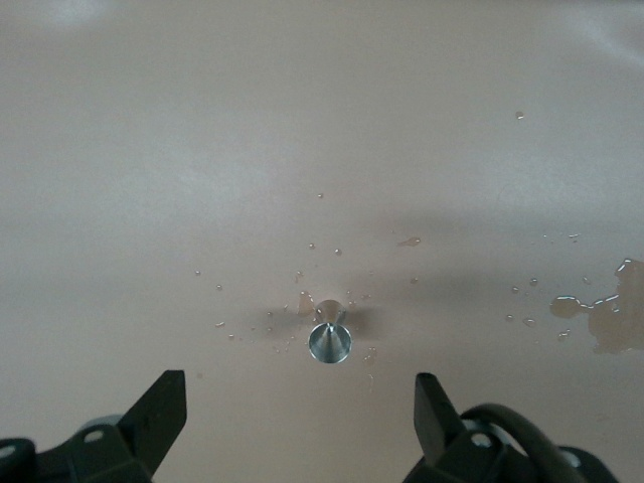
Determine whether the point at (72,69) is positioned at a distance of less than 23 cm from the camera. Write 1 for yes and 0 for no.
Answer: 0
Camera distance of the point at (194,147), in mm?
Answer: 520 mm
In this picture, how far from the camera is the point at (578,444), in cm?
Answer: 56.4 cm
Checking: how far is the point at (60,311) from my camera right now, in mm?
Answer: 548 mm
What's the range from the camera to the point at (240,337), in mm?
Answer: 550 mm
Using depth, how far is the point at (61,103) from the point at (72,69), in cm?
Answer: 4.6 cm
